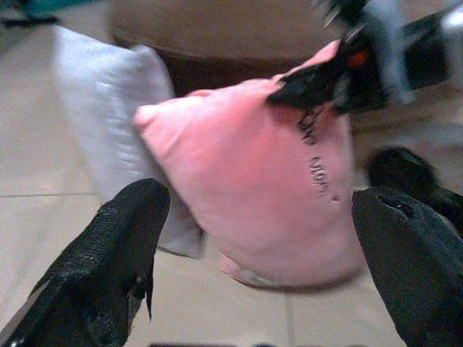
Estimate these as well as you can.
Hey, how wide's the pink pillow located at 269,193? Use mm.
247 millimeters
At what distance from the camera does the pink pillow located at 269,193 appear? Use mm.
407 millimeters
